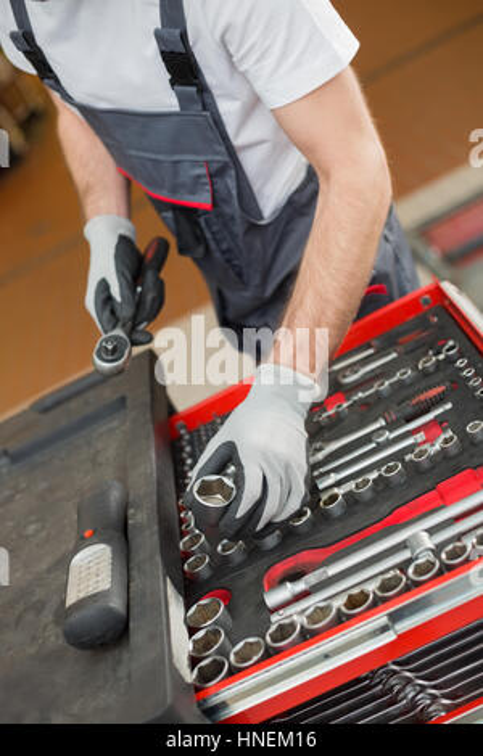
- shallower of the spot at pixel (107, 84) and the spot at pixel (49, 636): the spot at pixel (49, 636)
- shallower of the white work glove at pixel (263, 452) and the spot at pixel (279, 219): the white work glove at pixel (263, 452)
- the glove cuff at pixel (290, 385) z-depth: 1.32 meters
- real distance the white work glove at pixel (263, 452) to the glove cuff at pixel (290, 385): 0.12 meters
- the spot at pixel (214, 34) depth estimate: 1.28 meters
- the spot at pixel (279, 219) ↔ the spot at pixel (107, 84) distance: 0.26 meters
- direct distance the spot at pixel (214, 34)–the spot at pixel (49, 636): 0.63 meters
